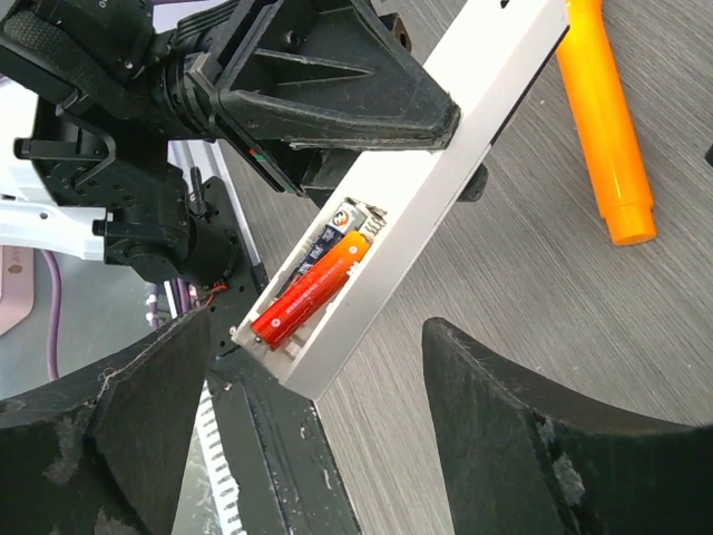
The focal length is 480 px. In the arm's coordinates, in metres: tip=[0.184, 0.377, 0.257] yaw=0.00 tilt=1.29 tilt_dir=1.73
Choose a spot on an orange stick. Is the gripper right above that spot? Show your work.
Orange stick: pixel (608, 123)
Spot straight below the gripper: (313, 323)
Offset right in the image: about 0.110 m
Offset up in the image: about 0.170 m
Image right, in the arm's axes = (cos(yaw), sin(yaw)) = (cos(0.00), sin(0.00)) = (1.000, 0.000)
Image up, in the arm's axes = (-sin(yaw), cos(yaw)) = (0.000, 1.000)
Move = offset right * image right + offset up * image up = 0.110 * (1.000, 0.000) + 0.170 * (0.000, 1.000) = (0.110, 0.170) m
New position = tip + move = (0.184, 0.377) + (0.110, 0.170) = (0.294, 0.547) m
Length of the move = sqrt(0.110^2 + 0.170^2) = 0.202 m
Lined up (within 0.02 m)? 0.202 >= 0.02, so no
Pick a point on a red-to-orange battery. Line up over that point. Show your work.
Red-to-orange battery: pixel (311, 288)
Spot straight below the gripper: (313, 323)
Offset right in the image: about 0.007 m
Offset up in the image: about 0.007 m
Image right, in the arm's axes = (cos(yaw), sin(yaw)) = (cos(0.00), sin(0.00)) = (1.000, 0.000)
Image up, in the arm's axes = (-sin(yaw), cos(yaw)) = (0.000, 1.000)
Move = offset right * image right + offset up * image up = 0.007 * (1.000, 0.000) + 0.007 * (0.000, 1.000) = (0.007, 0.007) m
New position = tip + move = (0.184, 0.377) + (0.007, 0.007) = (0.191, 0.384) m
Length of the move = sqrt(0.007^2 + 0.007^2) = 0.010 m
Already lined up (within 0.02 m)? 0.010 < 0.02, so yes
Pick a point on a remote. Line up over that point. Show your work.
Remote: pixel (428, 178)
Spot straight below the gripper: (313, 323)
Offset right in the image: about 0.041 m
Offset up in the image: about 0.038 m
Image right, in the arm's axes = (cos(yaw), sin(yaw)) = (cos(0.00), sin(0.00)) = (1.000, 0.000)
Image up, in the arm's axes = (-sin(yaw), cos(yaw)) = (0.000, 1.000)
Move = offset right * image right + offset up * image up = 0.041 * (1.000, 0.000) + 0.038 * (0.000, 1.000) = (0.041, 0.038) m
New position = tip + move = (0.184, 0.377) + (0.041, 0.038) = (0.225, 0.415) m
Length of the move = sqrt(0.041^2 + 0.038^2) = 0.056 m
Already lined up (within 0.02 m)? 0.056 >= 0.02, so no
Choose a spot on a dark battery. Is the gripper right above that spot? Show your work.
Dark battery: pixel (330, 235)
Spot straight below the gripper: (313, 323)
Offset right in the image: about 0.009 m
Offset up in the image: about 0.026 m
Image right, in the arm's axes = (cos(yaw), sin(yaw)) = (cos(0.00), sin(0.00)) = (1.000, 0.000)
Image up, in the arm's axes = (-sin(yaw), cos(yaw)) = (0.000, 1.000)
Move = offset right * image right + offset up * image up = 0.009 * (1.000, 0.000) + 0.026 * (0.000, 1.000) = (0.009, 0.026) m
New position = tip + move = (0.184, 0.377) + (0.009, 0.026) = (0.193, 0.403) m
Length of the move = sqrt(0.009^2 + 0.026^2) = 0.028 m
Lined up (within 0.02 m)? 0.028 >= 0.02, so no
